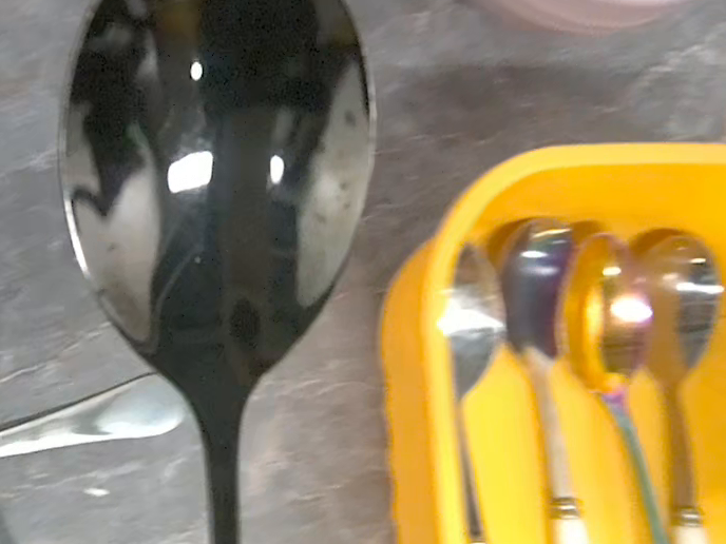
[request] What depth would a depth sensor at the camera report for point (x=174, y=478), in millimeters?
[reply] about 227 mm
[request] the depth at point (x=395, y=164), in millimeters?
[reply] about 273 mm
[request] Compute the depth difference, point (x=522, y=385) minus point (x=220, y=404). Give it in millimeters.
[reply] about 187 mm
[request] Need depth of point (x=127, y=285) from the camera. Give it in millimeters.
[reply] about 82 mm
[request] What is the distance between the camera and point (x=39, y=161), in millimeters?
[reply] about 225 mm
